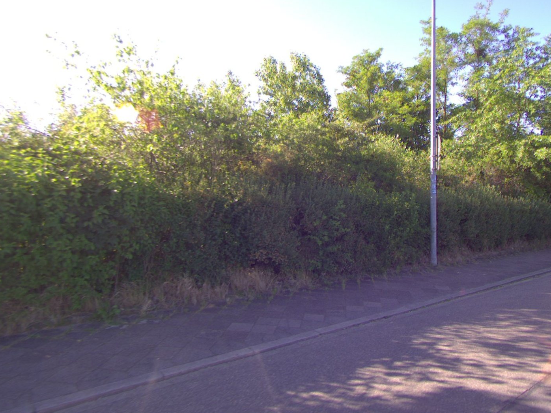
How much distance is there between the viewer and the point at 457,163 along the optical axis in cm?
1263

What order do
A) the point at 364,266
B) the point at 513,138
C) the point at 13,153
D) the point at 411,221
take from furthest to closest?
the point at 513,138, the point at 411,221, the point at 364,266, the point at 13,153

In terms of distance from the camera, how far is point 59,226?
5.08m

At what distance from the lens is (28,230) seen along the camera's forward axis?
199 inches

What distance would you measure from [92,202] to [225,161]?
3380 mm

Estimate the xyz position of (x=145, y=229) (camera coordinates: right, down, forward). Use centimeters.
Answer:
(-184, 32, 577)

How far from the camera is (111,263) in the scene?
221 inches

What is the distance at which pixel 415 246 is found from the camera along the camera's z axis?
931 cm

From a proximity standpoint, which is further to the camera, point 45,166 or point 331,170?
point 331,170

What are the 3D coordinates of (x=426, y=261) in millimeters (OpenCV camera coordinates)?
(3845, 1341, 9714)

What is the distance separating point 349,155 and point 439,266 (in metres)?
3.46

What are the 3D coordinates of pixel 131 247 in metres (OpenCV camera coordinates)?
(-2.00, 0.55, 5.67)

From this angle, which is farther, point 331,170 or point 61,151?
point 331,170

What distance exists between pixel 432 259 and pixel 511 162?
7628mm

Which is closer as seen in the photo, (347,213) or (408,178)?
(347,213)

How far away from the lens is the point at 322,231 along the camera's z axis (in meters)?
7.52

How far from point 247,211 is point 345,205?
2.28 metres

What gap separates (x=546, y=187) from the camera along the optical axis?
14.7 metres

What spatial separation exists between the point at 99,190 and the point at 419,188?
26.9ft

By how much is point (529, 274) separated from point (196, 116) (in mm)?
8211

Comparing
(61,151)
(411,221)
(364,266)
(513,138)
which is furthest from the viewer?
(513,138)

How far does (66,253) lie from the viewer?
201 inches

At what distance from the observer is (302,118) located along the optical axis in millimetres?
9279
